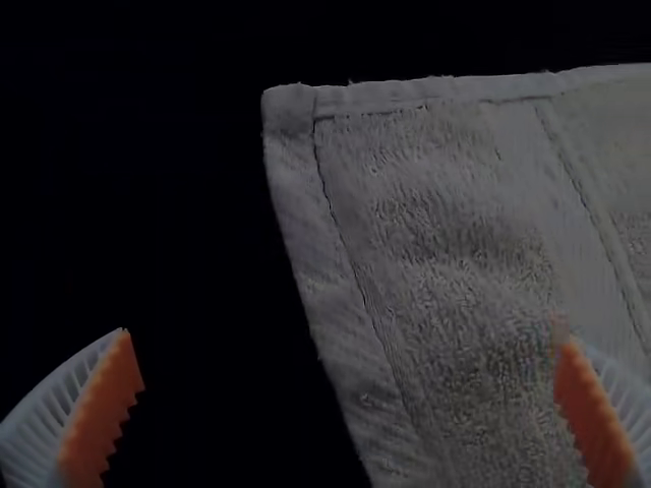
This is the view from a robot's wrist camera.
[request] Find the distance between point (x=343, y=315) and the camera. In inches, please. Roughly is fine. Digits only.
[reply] 5
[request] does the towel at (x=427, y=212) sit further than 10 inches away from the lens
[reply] no
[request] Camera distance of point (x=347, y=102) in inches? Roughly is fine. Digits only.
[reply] 6
